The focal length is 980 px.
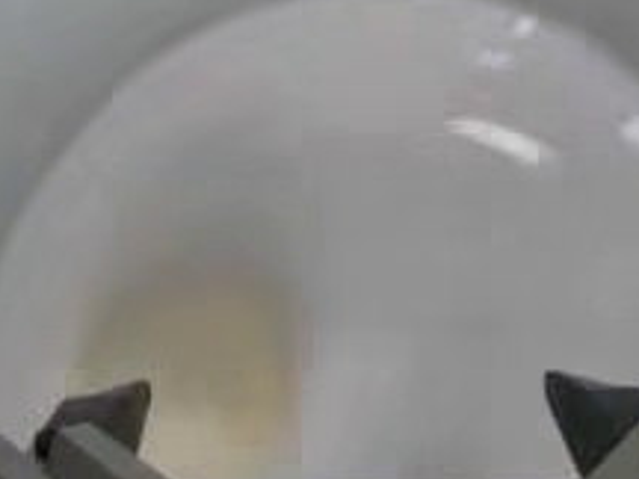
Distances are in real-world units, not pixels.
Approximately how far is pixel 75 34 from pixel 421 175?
14.3 centimetres

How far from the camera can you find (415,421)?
38.8 cm

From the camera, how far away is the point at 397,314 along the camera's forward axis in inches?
15.14

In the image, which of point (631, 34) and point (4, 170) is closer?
point (4, 170)

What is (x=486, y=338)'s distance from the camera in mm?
391

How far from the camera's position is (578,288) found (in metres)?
0.40

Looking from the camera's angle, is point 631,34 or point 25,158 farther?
point 631,34

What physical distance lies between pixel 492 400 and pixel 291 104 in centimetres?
14.2

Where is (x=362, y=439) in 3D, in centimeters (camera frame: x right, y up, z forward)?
(1.6, -7.7, 38.5)

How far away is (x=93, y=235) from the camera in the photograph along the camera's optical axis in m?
0.35

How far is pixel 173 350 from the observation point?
352 millimetres

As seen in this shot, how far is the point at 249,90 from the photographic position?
35.8 centimetres

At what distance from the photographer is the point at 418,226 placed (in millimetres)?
384

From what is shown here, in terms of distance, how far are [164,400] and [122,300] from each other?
0.04 metres

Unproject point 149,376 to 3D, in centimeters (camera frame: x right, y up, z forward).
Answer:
(-6.0, -4.8, 34.7)

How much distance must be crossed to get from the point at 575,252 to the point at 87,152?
195 mm

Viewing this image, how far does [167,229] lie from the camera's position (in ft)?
1.19

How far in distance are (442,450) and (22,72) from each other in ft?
0.72

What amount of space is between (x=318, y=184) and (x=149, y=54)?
81 mm

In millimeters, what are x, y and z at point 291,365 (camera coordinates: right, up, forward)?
(-11, -47, 371)
